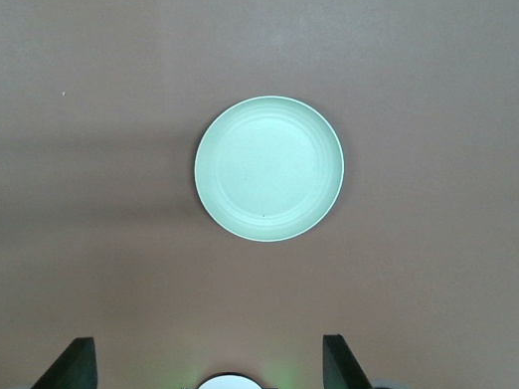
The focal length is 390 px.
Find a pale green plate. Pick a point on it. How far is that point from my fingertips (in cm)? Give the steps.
Where the fingertips would meet: at (209, 342), depth ~ 16.4 cm
Pale green plate: at (268, 160), depth ~ 59.4 cm
Ahead = object depth - fingertip depth = 59.4 - 16.4 = 43.0 cm
Right of the fingertips ~ 6.3 cm
Down from the fingertips ~ -12.4 cm
Distance = sqrt(ahead**2 + right**2 + down**2) = sqrt(43.0**2 + 6.3**2 + (-12.4)**2) = 45.2 cm
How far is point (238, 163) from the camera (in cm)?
59.4
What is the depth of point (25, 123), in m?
0.585
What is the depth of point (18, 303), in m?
0.685
